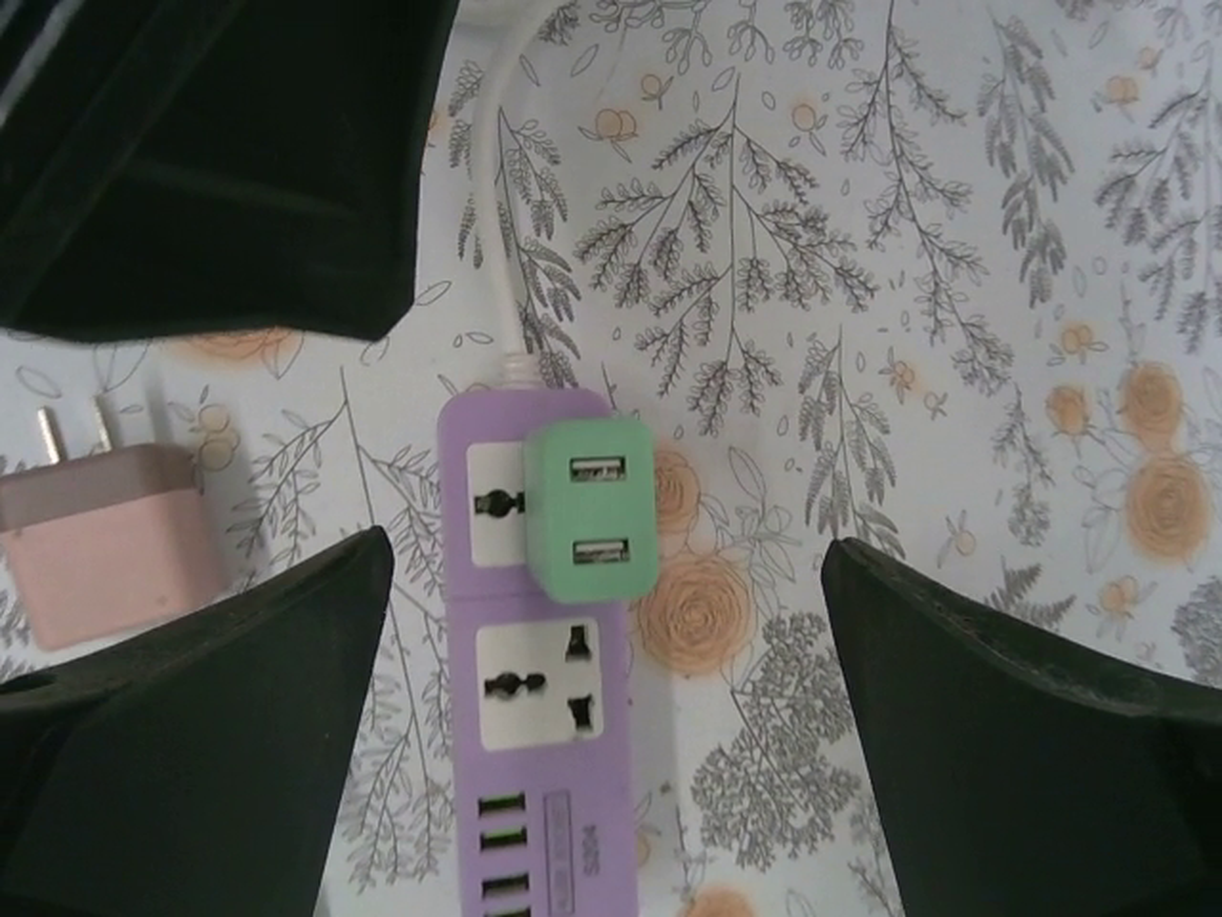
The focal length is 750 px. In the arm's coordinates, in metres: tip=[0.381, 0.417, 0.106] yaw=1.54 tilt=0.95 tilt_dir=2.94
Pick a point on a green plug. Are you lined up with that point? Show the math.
Green plug: pixel (589, 520)
Spot straight below the gripper: (592, 547)
Gap right in the image ≈ -0.001 m
Gap up in the image ≈ 0.006 m
Image right, in the arm's axes = (cos(yaw), sin(yaw)) = (cos(1.54), sin(1.54)) = (0.031, 1.000)
Image up, in the arm's axes = (-sin(yaw), cos(yaw)) = (-1.000, 0.031)
Move = gap right * image right + gap up * image up = -0.001 * (0.031, 1.000) + 0.006 * (-1.000, 0.031) = (-0.006, -0.001) m
New position = tip + move = (0.381, 0.417) + (-0.006, -0.001) = (0.375, 0.416) m
Distance to move = sqrt((-0.006)^2 + (-0.001)^2) = 0.006 m
Lined up (within 0.02 m)? 0.006 < 0.02, so yes
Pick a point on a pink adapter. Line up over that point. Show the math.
Pink adapter: pixel (96, 545)
Spot straight below the gripper: (592, 547)
Gap right in the image ≈ -0.117 m
Gap up in the image ≈ -0.002 m
Image right, in the arm's axes = (cos(yaw), sin(yaw)) = (cos(1.54), sin(1.54)) = (0.031, 1.000)
Image up, in the arm's axes = (-sin(yaw), cos(yaw)) = (-1.000, 0.031)
Move = gap right * image right + gap up * image up = -0.117 * (0.031, 1.000) + (-0.002) * (-1.000, 0.031) = (-0.002, -0.117) m
New position = tip + move = (0.381, 0.417) + (-0.002, -0.117) = (0.379, 0.300) m
Distance to move = sqrt((-0.002)^2 + (-0.117)^2) = 0.117 m
Lined up before the move (within 0.02 m)? 0.117 >= 0.02, so no
